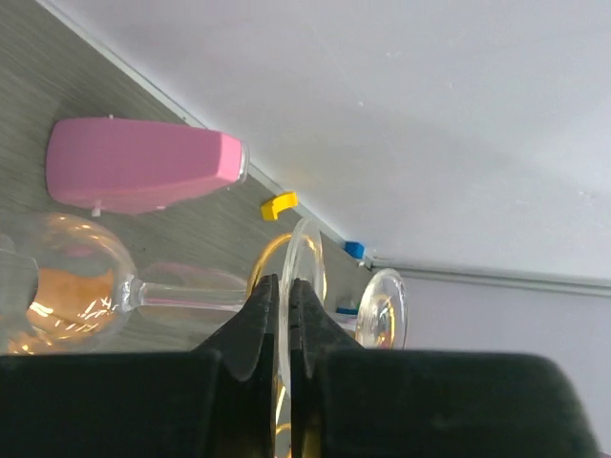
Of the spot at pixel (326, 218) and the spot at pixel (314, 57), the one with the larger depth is the spot at pixel (326, 218).
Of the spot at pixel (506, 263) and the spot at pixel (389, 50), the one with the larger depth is the spot at pixel (506, 263).
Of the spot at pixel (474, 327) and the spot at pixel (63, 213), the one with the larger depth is the spot at pixel (474, 327).
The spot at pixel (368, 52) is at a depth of 0.403 meters.
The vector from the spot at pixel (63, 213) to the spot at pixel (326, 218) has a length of 0.548 meters.
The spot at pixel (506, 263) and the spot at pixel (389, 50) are 0.689 meters apart.
